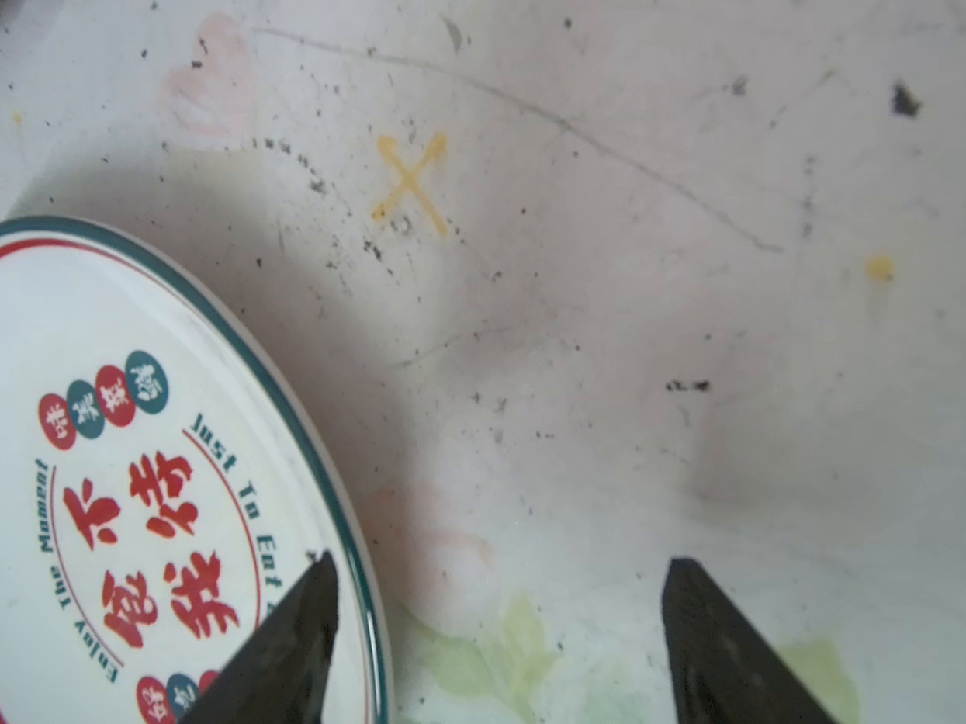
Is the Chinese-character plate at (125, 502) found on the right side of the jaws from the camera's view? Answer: no
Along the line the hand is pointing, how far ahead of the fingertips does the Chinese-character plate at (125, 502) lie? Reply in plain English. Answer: Only counting the approach direction, the Chinese-character plate at (125, 502) is forward of the fingertip plane by 61mm.
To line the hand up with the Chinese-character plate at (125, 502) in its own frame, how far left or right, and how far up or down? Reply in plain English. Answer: The alignment correction needed for the Chinese-character plate at (125, 502) in the gripper's frame is 119mm left and 44mm down.
